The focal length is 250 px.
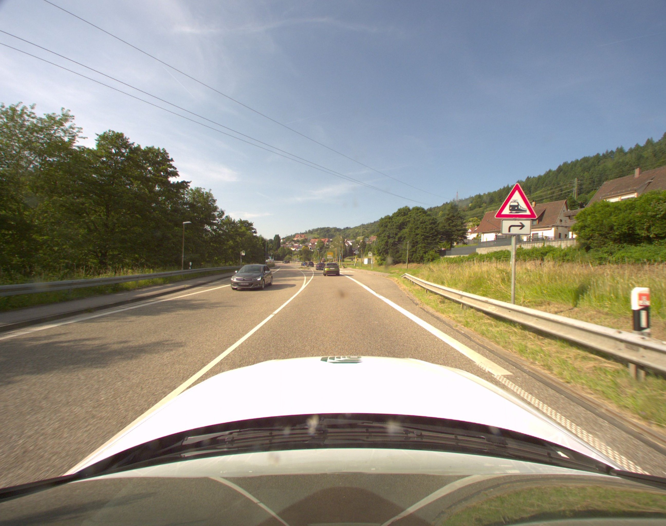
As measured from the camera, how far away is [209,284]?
60.4 ft

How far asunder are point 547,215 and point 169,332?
6315 centimetres

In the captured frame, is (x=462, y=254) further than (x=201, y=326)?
Yes

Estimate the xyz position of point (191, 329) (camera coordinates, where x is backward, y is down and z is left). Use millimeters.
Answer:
(-5859, 1580, 3449)

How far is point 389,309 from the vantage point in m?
7.91

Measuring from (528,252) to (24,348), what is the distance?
44.6 m

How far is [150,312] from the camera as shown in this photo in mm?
7768

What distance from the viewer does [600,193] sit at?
135 ft

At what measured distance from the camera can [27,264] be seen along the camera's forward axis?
15.6 m

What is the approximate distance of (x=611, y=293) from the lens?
5314mm

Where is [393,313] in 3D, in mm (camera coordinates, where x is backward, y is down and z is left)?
(-7242, 1501, -1620)

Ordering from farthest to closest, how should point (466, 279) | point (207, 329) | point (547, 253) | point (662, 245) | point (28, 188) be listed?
point (547, 253), point (662, 245), point (28, 188), point (466, 279), point (207, 329)

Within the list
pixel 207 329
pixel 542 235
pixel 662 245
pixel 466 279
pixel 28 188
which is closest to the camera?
pixel 207 329

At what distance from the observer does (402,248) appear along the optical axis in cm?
7668

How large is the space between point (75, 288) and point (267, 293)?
7083mm

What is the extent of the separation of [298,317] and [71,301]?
8300 millimetres

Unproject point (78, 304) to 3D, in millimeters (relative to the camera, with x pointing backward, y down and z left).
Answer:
(-8247, 1419, 8589)

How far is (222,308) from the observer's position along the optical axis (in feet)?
27.7

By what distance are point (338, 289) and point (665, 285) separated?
36.6 ft

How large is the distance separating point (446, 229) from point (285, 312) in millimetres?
69423

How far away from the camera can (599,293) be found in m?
5.52

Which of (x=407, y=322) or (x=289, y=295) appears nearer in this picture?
(x=407, y=322)
